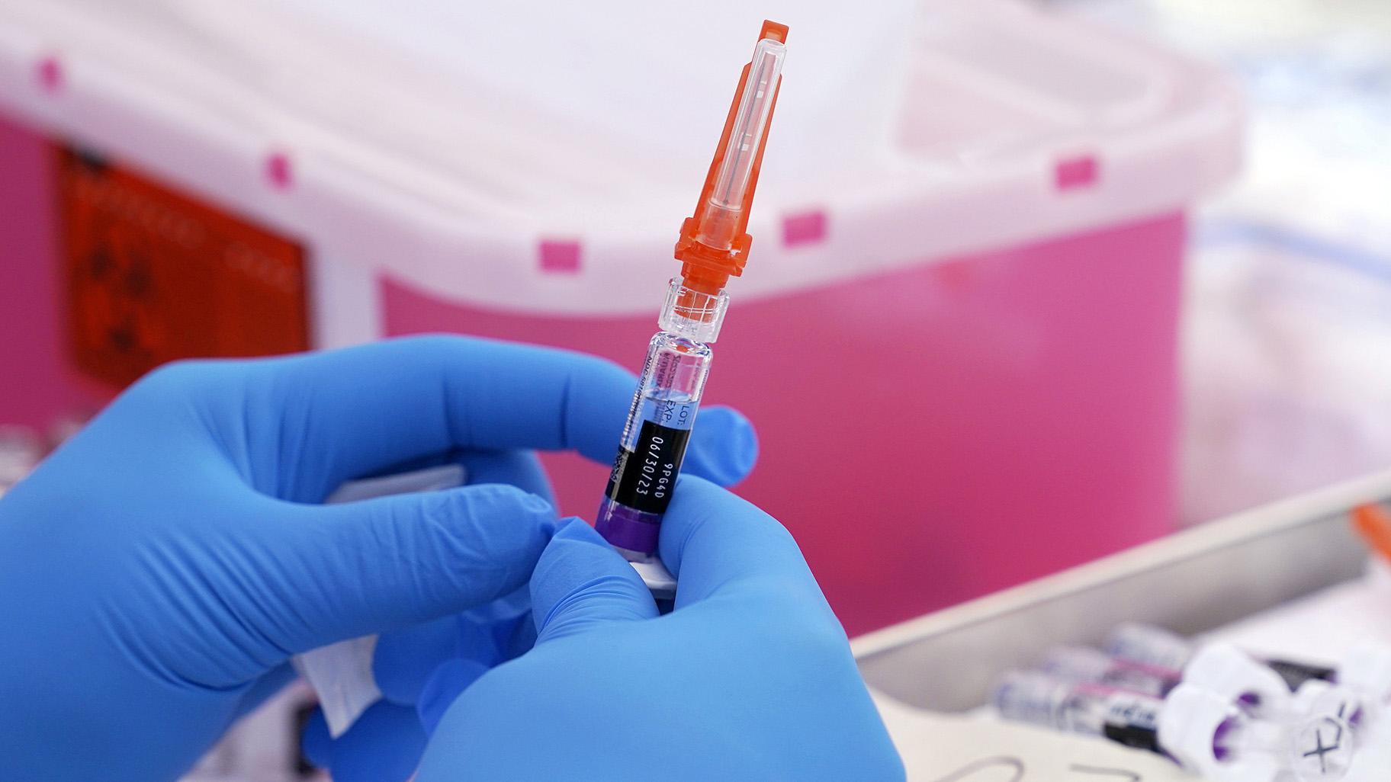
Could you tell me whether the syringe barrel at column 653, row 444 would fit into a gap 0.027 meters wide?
yep
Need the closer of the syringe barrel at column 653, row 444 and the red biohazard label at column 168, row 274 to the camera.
the syringe barrel
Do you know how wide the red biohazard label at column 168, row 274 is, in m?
0.081 meters
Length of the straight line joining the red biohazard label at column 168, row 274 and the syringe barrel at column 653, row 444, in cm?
28.8 centimeters
